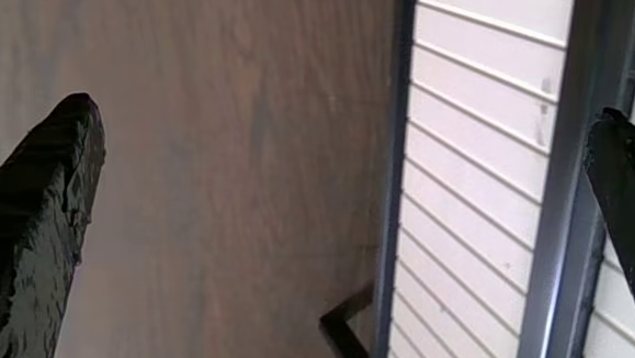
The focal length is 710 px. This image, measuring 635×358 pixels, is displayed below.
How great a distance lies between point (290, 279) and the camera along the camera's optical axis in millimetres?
551

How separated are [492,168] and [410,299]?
121 millimetres

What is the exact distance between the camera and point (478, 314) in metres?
0.34

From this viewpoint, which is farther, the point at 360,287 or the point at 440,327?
the point at 360,287

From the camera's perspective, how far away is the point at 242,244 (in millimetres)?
524

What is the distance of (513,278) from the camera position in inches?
12.14

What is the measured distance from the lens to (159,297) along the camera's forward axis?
516mm

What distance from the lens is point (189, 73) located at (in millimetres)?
460

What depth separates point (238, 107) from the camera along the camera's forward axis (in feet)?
1.58

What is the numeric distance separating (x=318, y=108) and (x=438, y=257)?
17.3 centimetres

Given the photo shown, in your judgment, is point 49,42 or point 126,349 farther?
point 126,349

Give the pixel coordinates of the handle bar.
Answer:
(584, 155)

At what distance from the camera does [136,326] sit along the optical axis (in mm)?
518

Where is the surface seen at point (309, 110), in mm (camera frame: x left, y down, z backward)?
(6, -49, -502)

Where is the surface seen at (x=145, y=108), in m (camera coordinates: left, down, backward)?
(0.114, -0.046, -0.459)

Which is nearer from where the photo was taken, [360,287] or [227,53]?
[227,53]

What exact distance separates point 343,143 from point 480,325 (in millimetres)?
215

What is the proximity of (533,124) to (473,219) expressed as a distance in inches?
2.61
